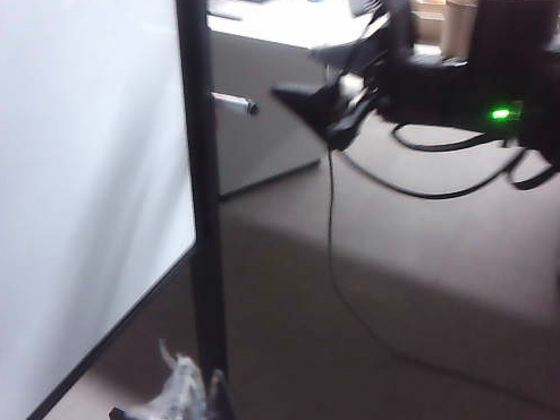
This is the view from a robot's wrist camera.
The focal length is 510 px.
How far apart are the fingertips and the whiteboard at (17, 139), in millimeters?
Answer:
312
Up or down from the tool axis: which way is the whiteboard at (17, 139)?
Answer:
down
